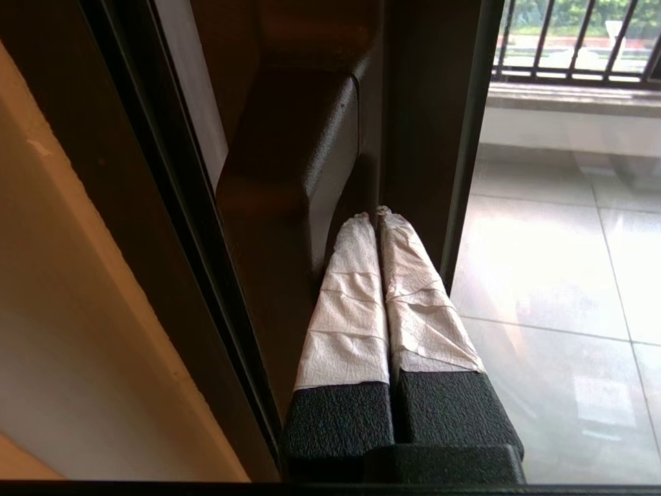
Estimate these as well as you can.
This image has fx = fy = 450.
In this picture, how far from the camera is pixel (628,255) in centimeters? Leave out the unit.
151

which is deeper pixel (548,251) or pixel (622,355)
pixel (548,251)

How much further from the lens than pixel (522,364) is pixel (572,94) in centimeters? Leave out the unit.
60

From the camera's point of view, is pixel (628,187) more than 400 cm away?
No.

For this image, is pixel (510,234) less than 85 cm away from the camera?
No.

